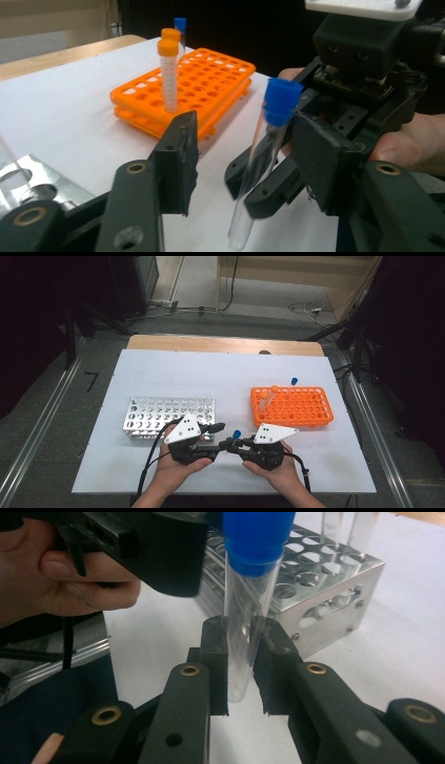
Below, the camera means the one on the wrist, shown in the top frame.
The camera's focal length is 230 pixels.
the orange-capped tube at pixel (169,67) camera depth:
23.4cm
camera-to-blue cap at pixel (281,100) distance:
10.4cm
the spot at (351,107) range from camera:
14.6cm
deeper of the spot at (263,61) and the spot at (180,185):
the spot at (263,61)
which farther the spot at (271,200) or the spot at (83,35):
the spot at (83,35)
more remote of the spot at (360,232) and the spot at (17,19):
the spot at (17,19)
